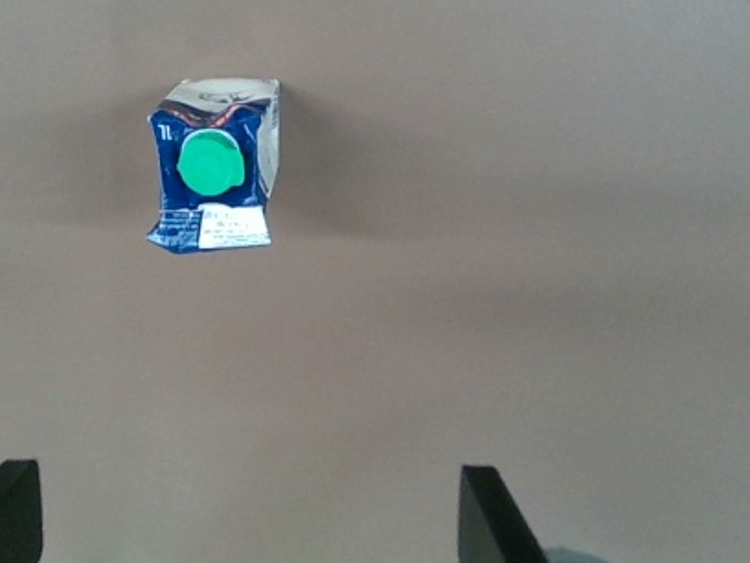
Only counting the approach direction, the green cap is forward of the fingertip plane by 21.2 cm.
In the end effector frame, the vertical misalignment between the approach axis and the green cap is 6.5 cm up.
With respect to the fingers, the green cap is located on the left.
